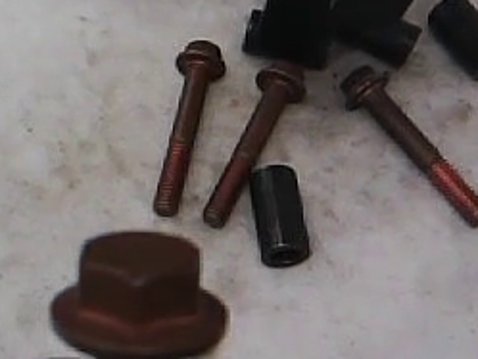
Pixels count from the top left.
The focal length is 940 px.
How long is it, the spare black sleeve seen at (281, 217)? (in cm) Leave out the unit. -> 3.7
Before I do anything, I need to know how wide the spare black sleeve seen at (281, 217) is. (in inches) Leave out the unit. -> 0.7
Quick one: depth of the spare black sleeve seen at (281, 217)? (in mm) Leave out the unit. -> 336
